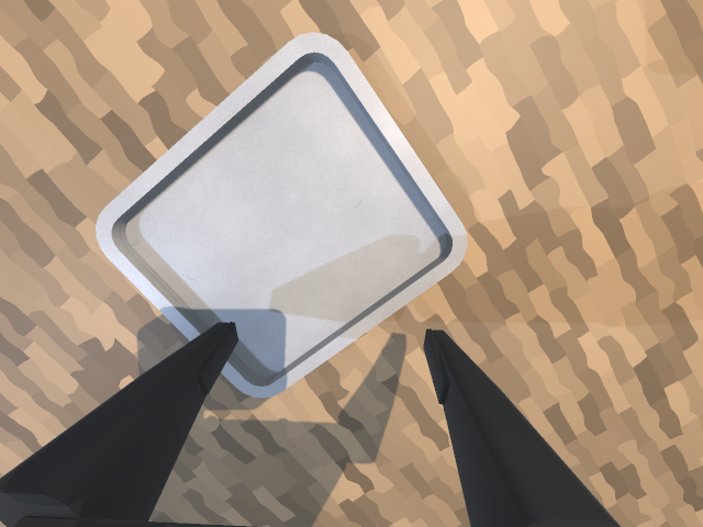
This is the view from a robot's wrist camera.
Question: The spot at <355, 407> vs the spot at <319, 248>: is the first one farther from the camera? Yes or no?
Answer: yes

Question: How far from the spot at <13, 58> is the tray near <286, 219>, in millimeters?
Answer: approx. 124 millimetres

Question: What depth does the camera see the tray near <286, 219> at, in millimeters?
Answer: approx. 126 millimetres

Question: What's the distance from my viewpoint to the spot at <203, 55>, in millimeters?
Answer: approx. 114 millimetres

